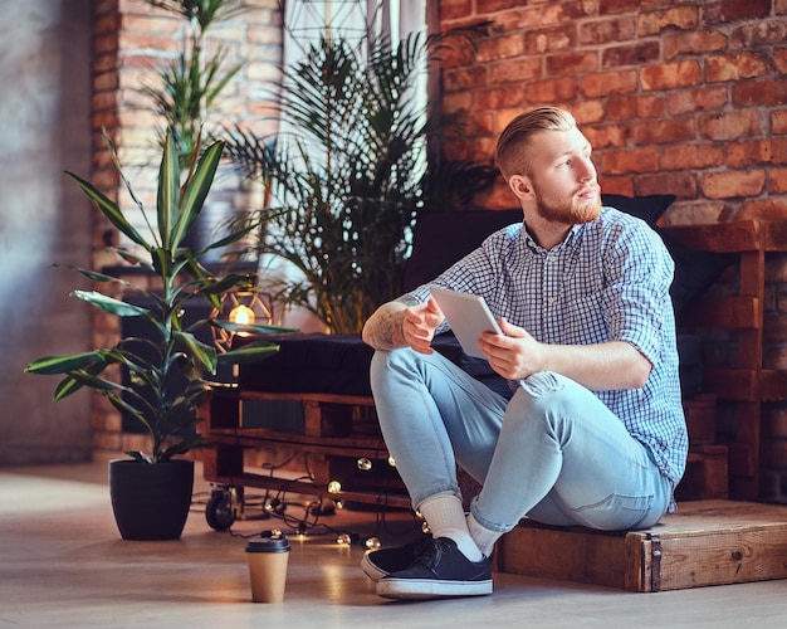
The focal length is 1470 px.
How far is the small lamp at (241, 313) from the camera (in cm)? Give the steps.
Opposite edges: (210, 331), (270, 297)
Real span ≈ 24.9 cm
Span in pixels = √((270 − 210)² + (331 − 297)²) = 69 px
Depth = focal length × real span ÷ span in pixels = 1470 × 24.9 ÷ 69 = 530.5 cm
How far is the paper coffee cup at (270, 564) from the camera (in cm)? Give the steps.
Opposite edges: (266, 535), (275, 603)
Real span ≈ 14.4 cm
Span in pixels = √((275 − 266)² + (603 − 535)²) = 69 px
Depth = focal length × real span ÷ span in pixels = 1470 × 14.4 ÷ 69 = 306.8 cm
